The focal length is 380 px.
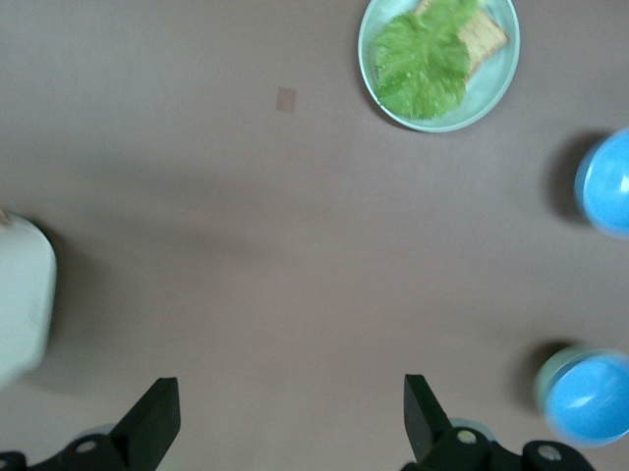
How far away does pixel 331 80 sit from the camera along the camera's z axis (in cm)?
49.7

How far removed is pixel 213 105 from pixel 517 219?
1.472 feet

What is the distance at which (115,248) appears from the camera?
0.550 metres

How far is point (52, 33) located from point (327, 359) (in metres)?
0.583

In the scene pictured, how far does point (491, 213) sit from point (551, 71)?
198mm

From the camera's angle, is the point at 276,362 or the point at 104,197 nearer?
the point at 104,197

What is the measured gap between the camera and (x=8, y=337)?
493mm

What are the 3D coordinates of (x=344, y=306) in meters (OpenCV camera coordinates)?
(0.040, 0.100, 0.569)

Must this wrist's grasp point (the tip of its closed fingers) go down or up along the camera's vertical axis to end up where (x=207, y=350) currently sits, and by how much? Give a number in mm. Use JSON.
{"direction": "down", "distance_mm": 110}

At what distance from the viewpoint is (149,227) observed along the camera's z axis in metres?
0.542

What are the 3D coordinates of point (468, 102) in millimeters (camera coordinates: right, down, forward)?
(195, -178, 490)

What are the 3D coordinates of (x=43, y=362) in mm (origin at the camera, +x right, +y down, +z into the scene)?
(-431, 194, 594)

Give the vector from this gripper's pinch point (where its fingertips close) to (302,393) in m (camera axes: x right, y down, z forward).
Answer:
(-0.014, 0.183, 0.439)

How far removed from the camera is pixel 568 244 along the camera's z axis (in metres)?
0.547

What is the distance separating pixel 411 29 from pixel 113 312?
566mm

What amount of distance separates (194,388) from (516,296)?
517 mm

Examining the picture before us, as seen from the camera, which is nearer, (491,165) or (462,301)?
(491,165)

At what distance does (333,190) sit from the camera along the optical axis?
0.530m

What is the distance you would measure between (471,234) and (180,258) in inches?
16.57

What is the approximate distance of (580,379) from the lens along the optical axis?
57.8 centimetres

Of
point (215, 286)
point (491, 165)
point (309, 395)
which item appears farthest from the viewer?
point (309, 395)

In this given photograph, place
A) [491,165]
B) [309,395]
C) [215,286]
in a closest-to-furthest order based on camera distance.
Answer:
[491,165], [215,286], [309,395]

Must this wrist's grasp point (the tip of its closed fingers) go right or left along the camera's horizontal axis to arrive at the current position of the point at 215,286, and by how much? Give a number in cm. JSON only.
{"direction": "left", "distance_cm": 14.0}

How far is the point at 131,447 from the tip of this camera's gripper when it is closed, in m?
0.068

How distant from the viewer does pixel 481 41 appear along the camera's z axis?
0.451m

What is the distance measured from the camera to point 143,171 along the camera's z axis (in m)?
0.523

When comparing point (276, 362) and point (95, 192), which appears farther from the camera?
point (276, 362)
